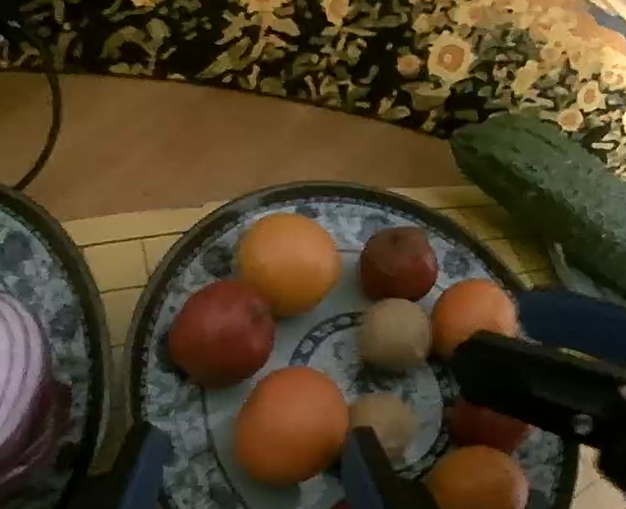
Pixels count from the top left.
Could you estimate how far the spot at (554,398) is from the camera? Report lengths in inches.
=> 3.7 inches.
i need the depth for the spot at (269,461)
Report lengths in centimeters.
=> 11.9 centimeters.
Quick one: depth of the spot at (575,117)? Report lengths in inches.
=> 11.3 inches.
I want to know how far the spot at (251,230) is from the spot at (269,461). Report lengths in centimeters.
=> 7.8 centimeters.
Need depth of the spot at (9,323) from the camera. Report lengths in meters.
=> 0.099 meters.
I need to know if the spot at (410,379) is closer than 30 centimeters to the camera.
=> Yes.
